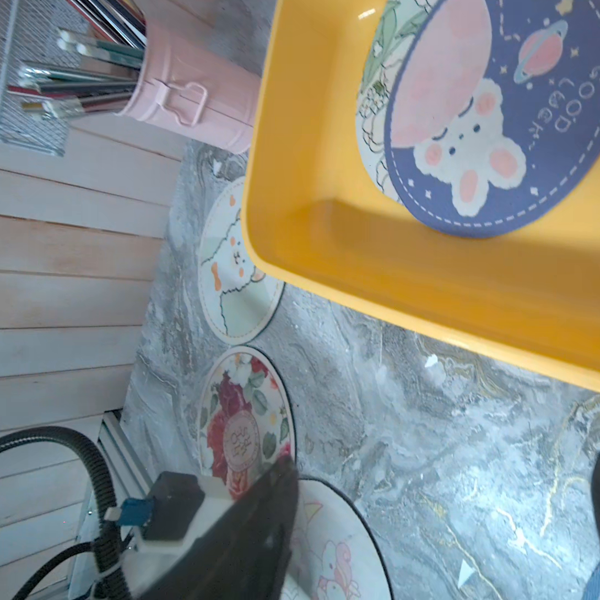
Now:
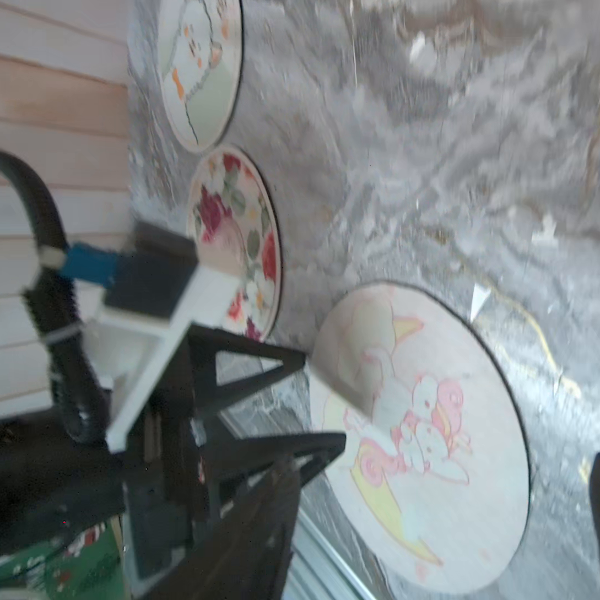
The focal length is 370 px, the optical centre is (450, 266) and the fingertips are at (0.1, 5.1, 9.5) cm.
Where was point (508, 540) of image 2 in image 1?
out of view
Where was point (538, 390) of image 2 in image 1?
out of view
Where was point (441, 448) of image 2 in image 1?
out of view
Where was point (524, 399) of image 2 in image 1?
out of view
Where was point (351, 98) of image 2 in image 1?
[375, 370]
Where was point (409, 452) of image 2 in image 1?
out of view
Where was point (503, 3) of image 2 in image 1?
[495, 367]
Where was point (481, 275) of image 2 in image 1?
[468, 554]
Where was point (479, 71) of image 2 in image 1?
[476, 402]
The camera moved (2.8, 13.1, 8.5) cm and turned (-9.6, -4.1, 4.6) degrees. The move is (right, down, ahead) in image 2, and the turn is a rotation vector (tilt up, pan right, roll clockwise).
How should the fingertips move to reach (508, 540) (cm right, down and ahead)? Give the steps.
Match in image 1: out of view, so can't triangulate
Depth by eye: about 19.5 cm
Right of the camera: about 3.1 cm
Down from the camera: about 13.5 cm
Offset = (right, down, depth) - fingertips = (3.1, 13.5, 19.5) - (0.1, 5.1, 9.5) = (3.0, 8.4, 10.0) cm
If I closed now, would that point be between the fingertips? no
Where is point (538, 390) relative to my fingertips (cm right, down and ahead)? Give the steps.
Match in image 1: out of view, so can't triangulate
Depth by eye: about 17.8 cm
Right of the camera: about 4.3 cm
Down from the camera: about 5.6 cm
Offset = (right, down, depth) - fingertips = (4.3, 5.6, 17.8) - (0.1, 5.1, 9.5) = (4.2, 0.5, 8.3) cm
If I closed now, would that point be between the fingertips? no
